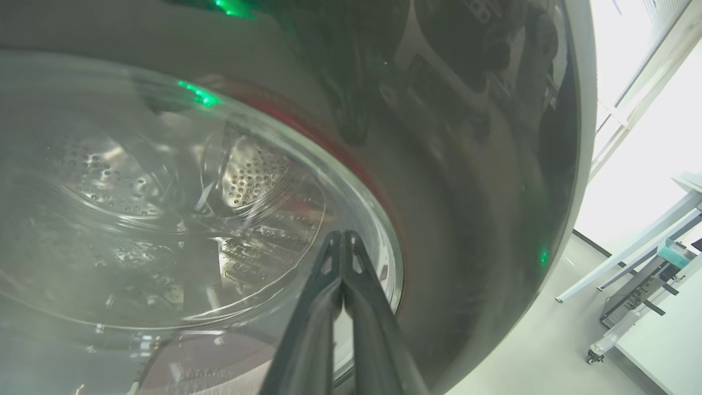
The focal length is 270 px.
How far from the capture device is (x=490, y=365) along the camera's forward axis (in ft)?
3.067
